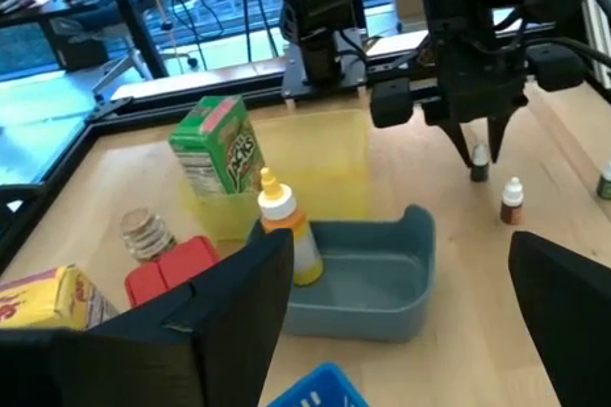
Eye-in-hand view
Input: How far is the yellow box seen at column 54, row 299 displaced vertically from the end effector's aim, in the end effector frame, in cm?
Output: Estimate: 10 cm down.
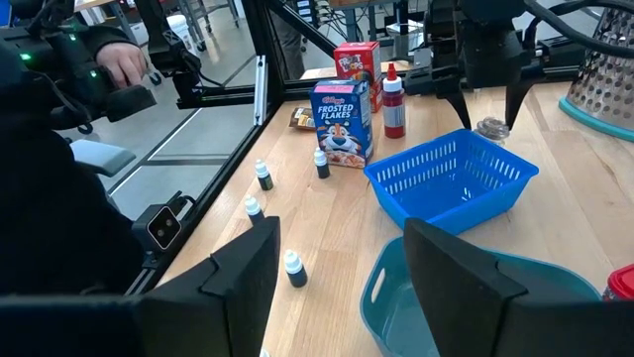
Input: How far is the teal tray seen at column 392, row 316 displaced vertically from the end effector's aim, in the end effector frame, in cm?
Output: Estimate: 17 cm down.
